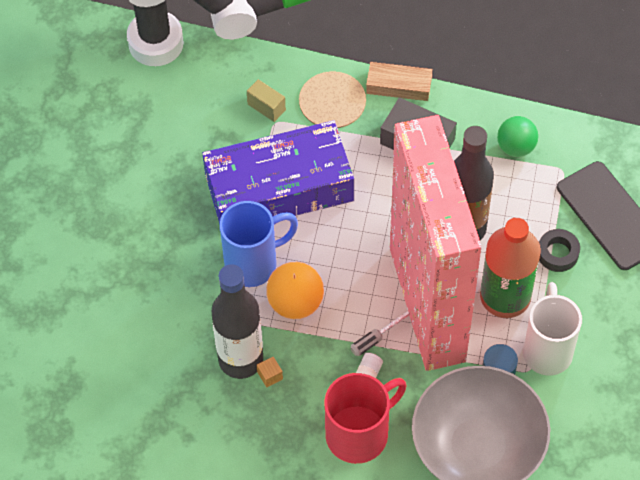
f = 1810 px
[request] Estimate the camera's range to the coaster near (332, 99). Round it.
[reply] 2.6 meters
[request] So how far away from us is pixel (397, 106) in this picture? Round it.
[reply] 2.5 meters
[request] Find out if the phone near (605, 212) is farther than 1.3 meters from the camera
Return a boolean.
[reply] true
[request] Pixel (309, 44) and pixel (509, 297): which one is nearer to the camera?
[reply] pixel (509, 297)
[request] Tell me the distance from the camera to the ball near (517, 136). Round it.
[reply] 2.5 meters
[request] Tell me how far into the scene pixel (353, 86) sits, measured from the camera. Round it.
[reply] 2.6 meters
